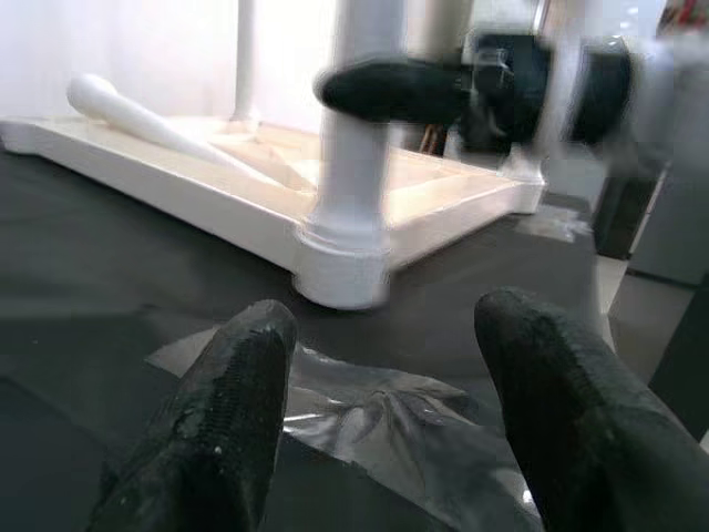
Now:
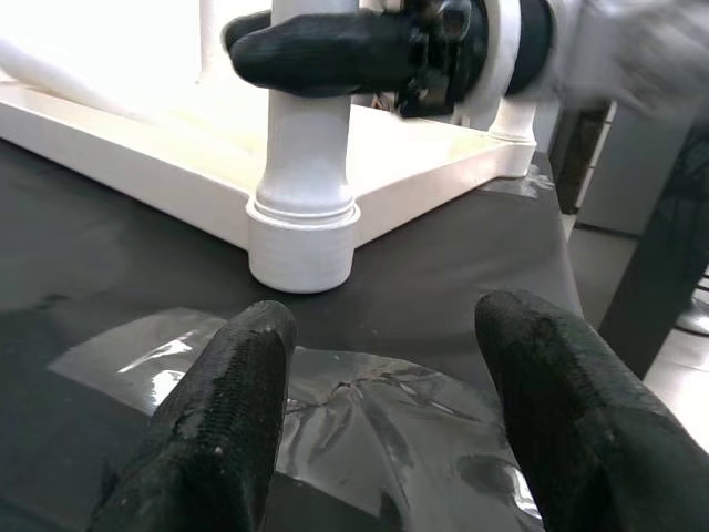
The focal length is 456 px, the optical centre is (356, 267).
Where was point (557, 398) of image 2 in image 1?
on the gripper
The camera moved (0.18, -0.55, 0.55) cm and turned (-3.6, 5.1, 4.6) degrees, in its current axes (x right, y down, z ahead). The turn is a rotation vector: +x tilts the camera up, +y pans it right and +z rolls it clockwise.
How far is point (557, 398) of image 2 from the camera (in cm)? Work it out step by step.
In image 1: it moves with the camera, so can't triangulate
Estimated depth: about 6.8 cm
